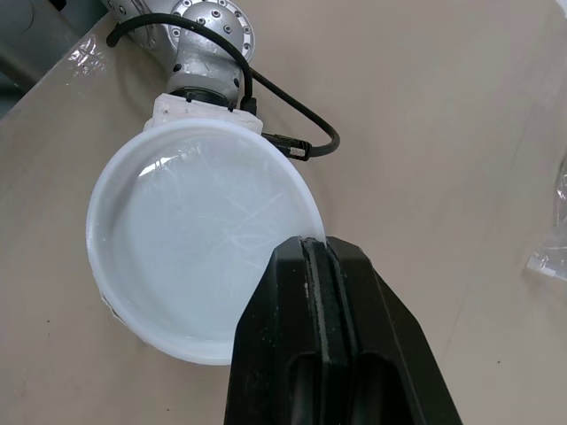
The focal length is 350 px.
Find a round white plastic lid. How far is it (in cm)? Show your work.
Location: (193, 205)
Edges: (124, 321), (263, 138)
Size in the image = √((263 - 124)² + (321 - 138)²) = 230 px
Real size ≈ 6.8 cm
Depth = focal length · real size / size in the image = 350 · 6.8 / 230 = 10.3 cm
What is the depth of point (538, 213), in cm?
40.7
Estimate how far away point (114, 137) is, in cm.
23.3
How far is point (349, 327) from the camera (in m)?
0.061
